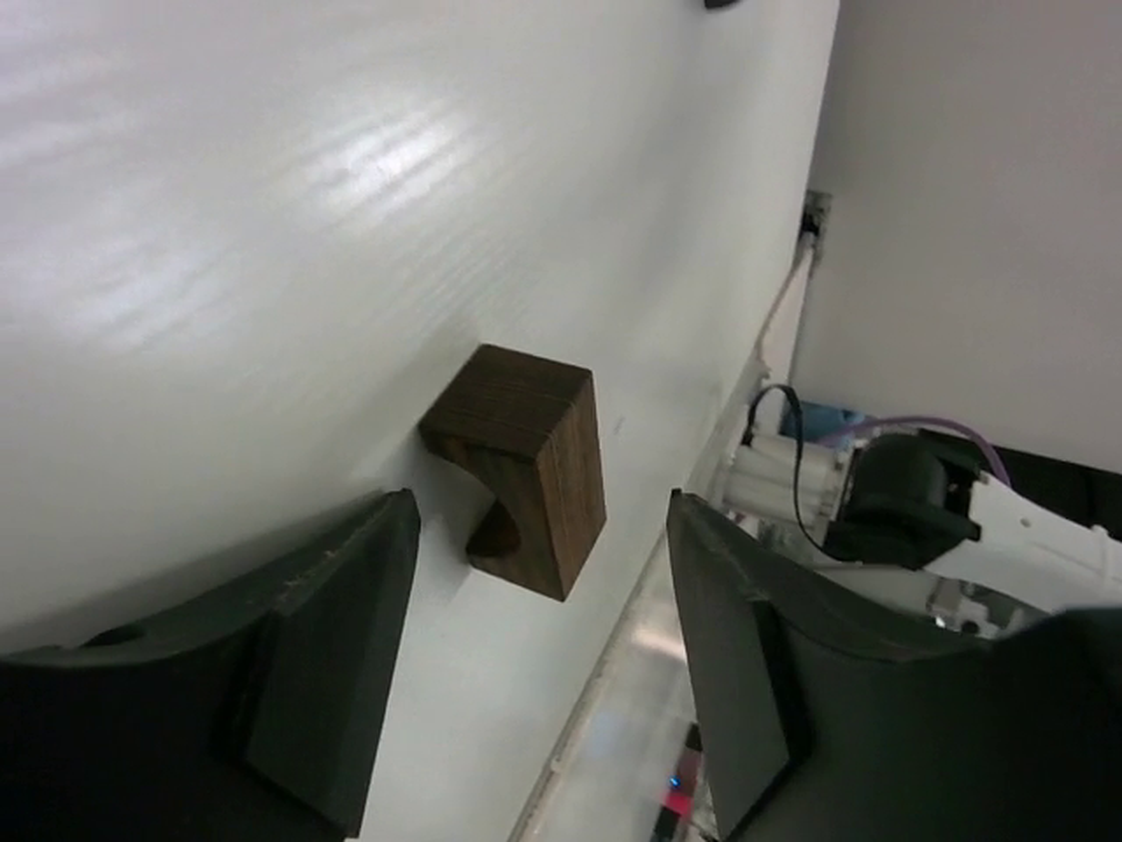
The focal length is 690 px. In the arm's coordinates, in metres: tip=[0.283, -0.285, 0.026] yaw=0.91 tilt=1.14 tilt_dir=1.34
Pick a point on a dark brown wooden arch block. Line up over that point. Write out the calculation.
Dark brown wooden arch block: pixel (512, 420)
Where the gripper would land: (515, 501)
Gap right in the image ≈ 0.007 m
Gap up in the image ≈ 0.016 m
Image right, in the arm's axes = (cos(yaw), sin(yaw)) = (cos(0.91), sin(0.91)) = (0.614, 0.790)
Image up, in the arm's axes = (-sin(yaw), cos(yaw)) = (-0.790, 0.614)
Move = gap right * image right + gap up * image up = 0.007 * (0.614, 0.790) + 0.016 * (-0.790, 0.614) = (-0.008, 0.015) m
Target = tip + move = (0.283, -0.285) + (-0.008, 0.015) = (0.275, -0.270) m
Length of the move = sqrt((-0.008)^2 + 0.015^2) = 0.017 m
Lined up already (within 0.02 m)? 0.017 < 0.02, so yes
